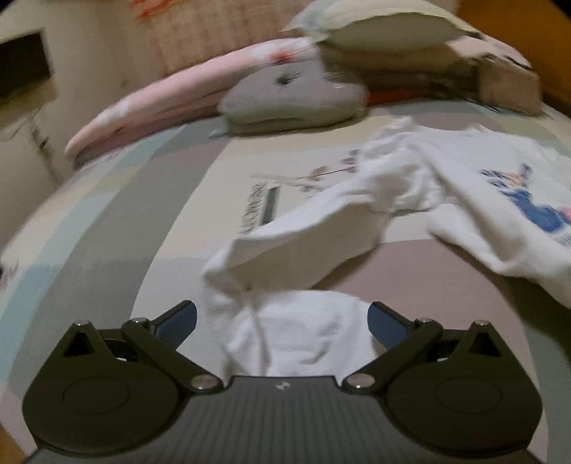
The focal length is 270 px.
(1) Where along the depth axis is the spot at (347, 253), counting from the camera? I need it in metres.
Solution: It's about 0.210 metres away.
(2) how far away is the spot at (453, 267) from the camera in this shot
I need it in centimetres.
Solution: 18.9 centimetres or so.
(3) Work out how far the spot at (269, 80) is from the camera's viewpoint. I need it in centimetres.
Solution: Close to 52.7 centimetres.
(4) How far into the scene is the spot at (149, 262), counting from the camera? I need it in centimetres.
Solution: The depth is 27.6 centimetres.
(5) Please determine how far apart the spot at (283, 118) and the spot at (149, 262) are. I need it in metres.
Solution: 0.345 metres or so.
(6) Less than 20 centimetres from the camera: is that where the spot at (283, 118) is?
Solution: no
